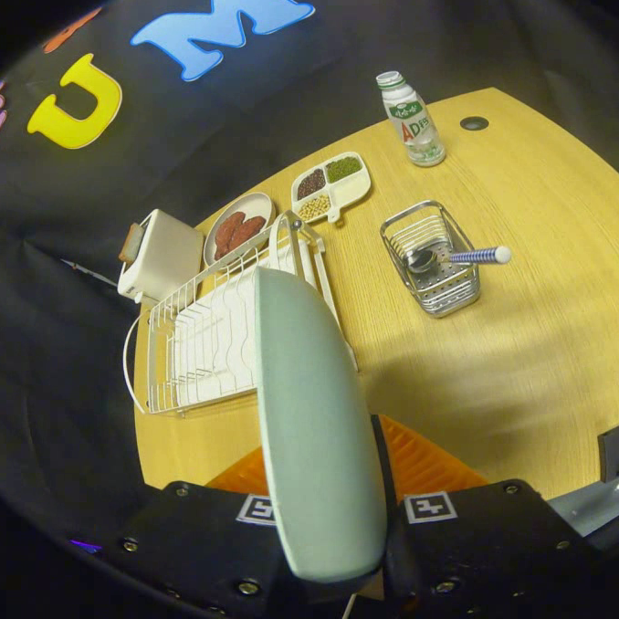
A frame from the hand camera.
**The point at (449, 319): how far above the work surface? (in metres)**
About 0.000 m.

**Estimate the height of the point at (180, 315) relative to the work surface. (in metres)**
About 0.042 m.

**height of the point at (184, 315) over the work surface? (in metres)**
About 0.038 m.

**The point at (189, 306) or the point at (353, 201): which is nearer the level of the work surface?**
The point at (353, 201).

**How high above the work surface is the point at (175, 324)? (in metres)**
About 0.036 m.

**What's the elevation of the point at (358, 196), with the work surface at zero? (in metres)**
About 0.021 m.

